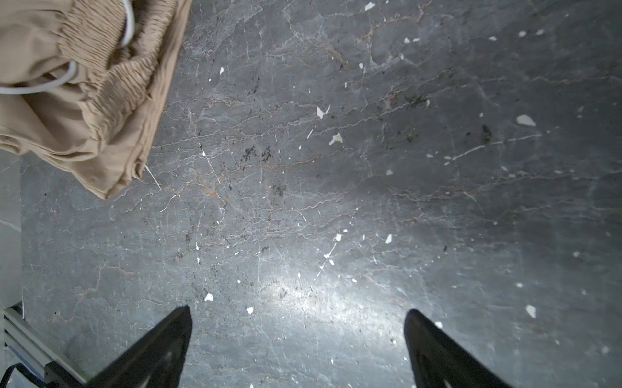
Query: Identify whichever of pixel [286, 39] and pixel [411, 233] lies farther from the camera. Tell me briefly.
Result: My answer is pixel [286, 39].
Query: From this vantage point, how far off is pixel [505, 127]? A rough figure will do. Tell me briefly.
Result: Maybe 131 millimetres.
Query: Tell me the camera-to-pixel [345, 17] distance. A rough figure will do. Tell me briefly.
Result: I'd estimate 165 millimetres.
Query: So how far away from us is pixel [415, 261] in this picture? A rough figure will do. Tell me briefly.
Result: About 153 millimetres from the camera.
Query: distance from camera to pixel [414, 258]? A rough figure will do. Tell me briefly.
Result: Looks like 153 millimetres.
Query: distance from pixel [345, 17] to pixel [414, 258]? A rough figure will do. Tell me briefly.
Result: ~175 millimetres
